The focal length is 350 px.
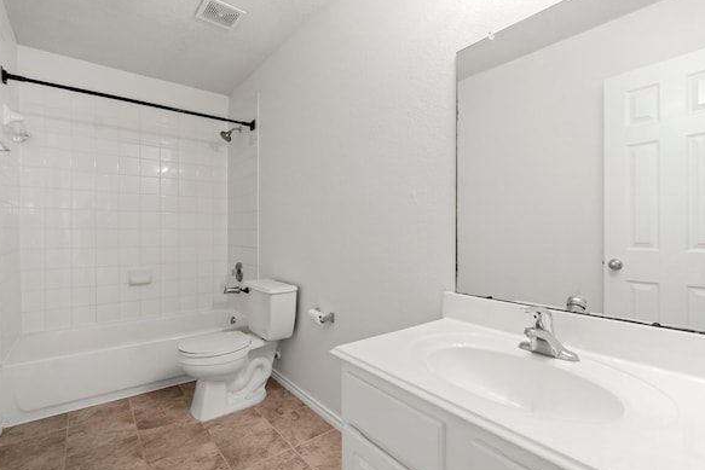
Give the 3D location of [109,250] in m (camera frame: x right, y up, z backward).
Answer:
(-1.93, -0.13, -2.74)

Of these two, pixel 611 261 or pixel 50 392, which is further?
pixel 50 392

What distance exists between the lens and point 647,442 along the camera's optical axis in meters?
0.53

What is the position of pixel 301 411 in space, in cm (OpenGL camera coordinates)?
(-30, -105, -205)

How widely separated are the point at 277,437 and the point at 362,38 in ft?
6.80

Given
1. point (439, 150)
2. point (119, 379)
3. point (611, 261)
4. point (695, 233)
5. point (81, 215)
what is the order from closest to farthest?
1. point (695, 233)
2. point (611, 261)
3. point (439, 150)
4. point (119, 379)
5. point (81, 215)

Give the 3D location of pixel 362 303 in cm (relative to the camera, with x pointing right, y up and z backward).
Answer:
(5, -34, -173)

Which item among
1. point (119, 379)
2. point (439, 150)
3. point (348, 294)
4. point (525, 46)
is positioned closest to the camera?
point (525, 46)

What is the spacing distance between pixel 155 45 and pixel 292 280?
186 cm

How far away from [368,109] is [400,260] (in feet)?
2.48

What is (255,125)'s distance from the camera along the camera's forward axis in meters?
2.74

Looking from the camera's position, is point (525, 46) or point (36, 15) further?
point (36, 15)

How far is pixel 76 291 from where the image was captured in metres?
2.61

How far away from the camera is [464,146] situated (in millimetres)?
1290

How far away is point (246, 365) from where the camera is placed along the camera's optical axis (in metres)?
2.14

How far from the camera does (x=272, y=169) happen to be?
2.50m

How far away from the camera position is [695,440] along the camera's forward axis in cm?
54

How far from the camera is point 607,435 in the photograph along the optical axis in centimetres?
55

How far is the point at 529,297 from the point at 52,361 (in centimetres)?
249

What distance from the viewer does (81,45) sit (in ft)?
7.86

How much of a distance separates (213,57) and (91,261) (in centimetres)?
181

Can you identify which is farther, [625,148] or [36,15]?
[36,15]

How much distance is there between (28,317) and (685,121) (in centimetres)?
359
